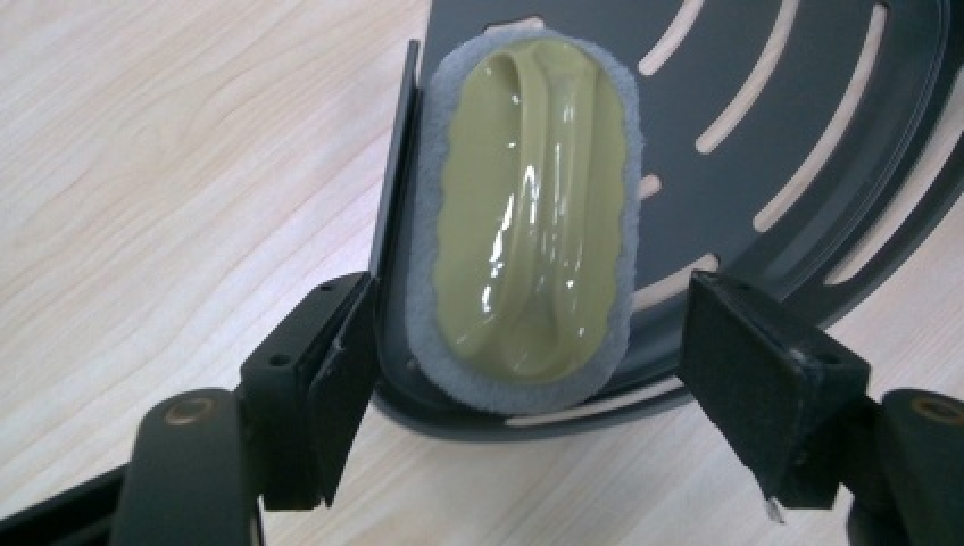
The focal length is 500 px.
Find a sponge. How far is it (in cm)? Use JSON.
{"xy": [530, 139], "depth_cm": 14.9}
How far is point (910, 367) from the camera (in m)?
0.208
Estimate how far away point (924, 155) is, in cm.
21.3
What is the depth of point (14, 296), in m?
0.179
